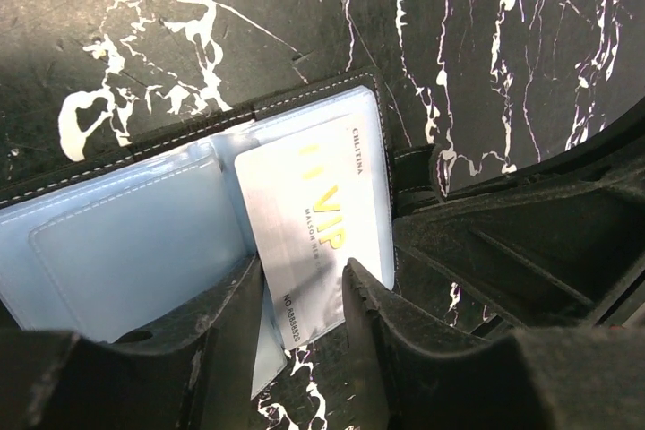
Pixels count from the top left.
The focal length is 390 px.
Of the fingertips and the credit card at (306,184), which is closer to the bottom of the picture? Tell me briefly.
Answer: The fingertips are closer to the bottom edge than the credit card at (306,184).
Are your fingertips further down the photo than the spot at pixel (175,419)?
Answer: No.
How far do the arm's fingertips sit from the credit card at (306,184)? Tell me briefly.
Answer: Roughly 31 millimeters.
